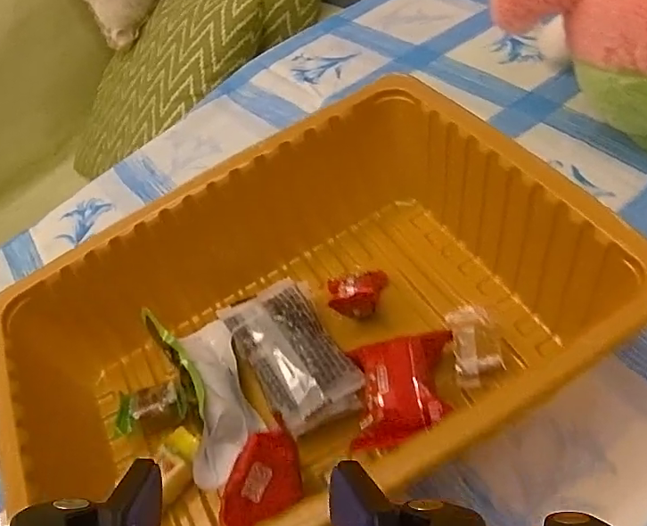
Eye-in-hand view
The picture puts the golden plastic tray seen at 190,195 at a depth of 34.7 centimetres.
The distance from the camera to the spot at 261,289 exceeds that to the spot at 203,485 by 11.3 centimetres.
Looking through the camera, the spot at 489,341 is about 29.6 centimetres away.
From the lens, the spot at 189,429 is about 31.2 centimetres away.
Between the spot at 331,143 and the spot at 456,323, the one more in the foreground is the spot at 456,323.
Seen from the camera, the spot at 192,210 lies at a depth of 35.0 centimetres.
